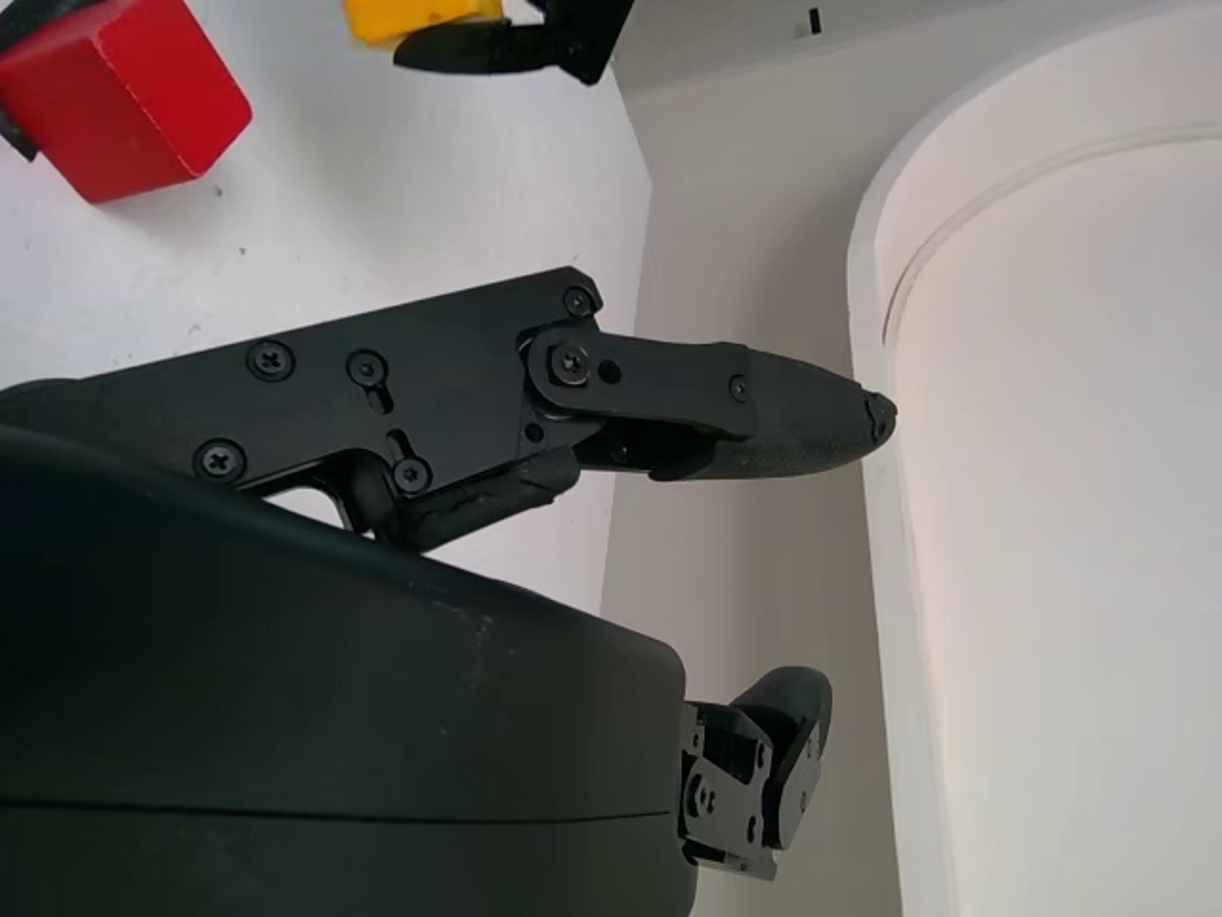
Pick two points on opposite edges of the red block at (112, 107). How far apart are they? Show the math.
Real size ≈ 6.8 cm
Edge pixels: (43, 152), (210, 45)
Size in pixels = √((210 - 43)² + (152 - 45)²) = 198 px
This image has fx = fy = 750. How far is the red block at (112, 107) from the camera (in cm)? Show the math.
Depth = focal length · real size / size in pixels = 750 · 6.8 / 198 = 25.8 cm
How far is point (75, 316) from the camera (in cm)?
26.9
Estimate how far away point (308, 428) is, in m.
0.07
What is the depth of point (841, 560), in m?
0.63
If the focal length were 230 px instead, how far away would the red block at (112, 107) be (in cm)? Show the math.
Depth = focal length · real size / size in pixels = 230 · 6.8 / 198 = 7.9 cm
